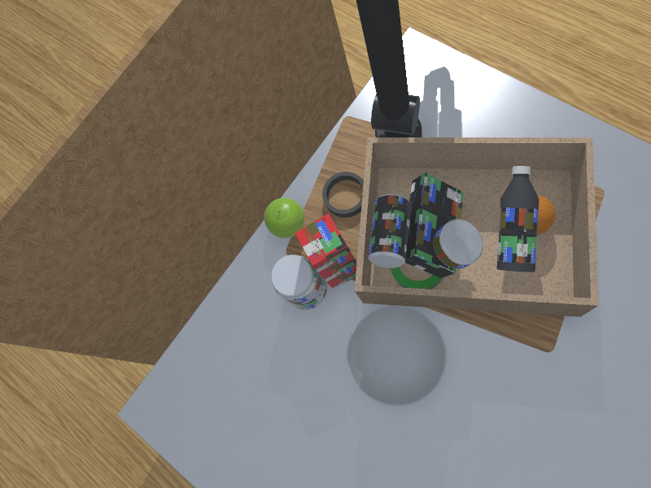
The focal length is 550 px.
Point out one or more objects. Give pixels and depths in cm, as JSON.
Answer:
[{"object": "can", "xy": [458, 244], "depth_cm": 97.5}, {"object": "bottle", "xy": [518, 224], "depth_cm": 95.0}, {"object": "box", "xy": [428, 219], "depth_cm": 101.4}]

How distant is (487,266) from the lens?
1064 millimetres

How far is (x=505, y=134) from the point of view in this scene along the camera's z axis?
113.6 centimetres

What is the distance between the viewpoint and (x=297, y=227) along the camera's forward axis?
43.78 inches

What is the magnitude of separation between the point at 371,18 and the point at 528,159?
464mm

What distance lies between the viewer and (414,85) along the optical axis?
1207mm

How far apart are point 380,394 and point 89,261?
26.46 inches

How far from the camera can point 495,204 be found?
109.5 cm

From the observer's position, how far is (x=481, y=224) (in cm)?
108.9

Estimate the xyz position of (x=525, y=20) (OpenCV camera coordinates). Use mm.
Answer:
(812, -908, 2250)

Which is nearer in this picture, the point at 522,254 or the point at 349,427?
the point at 522,254

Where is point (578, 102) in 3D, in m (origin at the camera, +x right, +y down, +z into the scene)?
(0.966, -0.538, 2.110)

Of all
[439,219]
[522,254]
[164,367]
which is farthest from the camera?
[164,367]

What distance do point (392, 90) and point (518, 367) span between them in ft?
1.786

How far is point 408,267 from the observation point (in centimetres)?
109.3

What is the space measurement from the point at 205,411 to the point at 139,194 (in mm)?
480

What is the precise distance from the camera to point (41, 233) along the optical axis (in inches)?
40.59

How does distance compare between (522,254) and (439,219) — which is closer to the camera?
(522,254)
